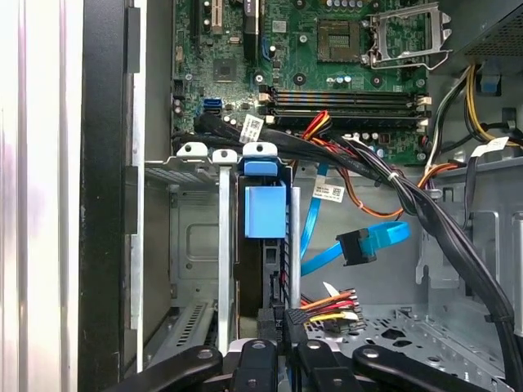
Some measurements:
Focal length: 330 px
Q1. How far back from the lens is the motherboard near (327, 66) (centimeters)? Digits only.
A1. 31.1

Q2. Is the disk near (265, 209) nearer to the point the photo was taken from than the spot at (62, 354)?
A2. yes

Q3. Please identify which of the spot at (349, 216) and the spot at (122, 73) is nearest the camera.
A3. spot at (122, 73)

Q4. Guess how far the spot at (335, 272) is from the lens. Answer in centimeters. Digits only.
A4. 32.4

Q5. Distance of the spot at (498, 323) from camera < 40 cm?
A5. yes

Q6. Which is the far one, the spot at (253, 147) or the spot at (225, 102)?
A6. spot at (225, 102)

Q7. Give me the direct distance from the disk near (265, 209) to the motherboard near (327, 66). Answer in centimeters. Digits only.
A7. 20.8

Q8. What's the straight distance from the spot at (62, 354) over to the spot at (122, 73) (centimeters)? Digits only.
A8. 29.9

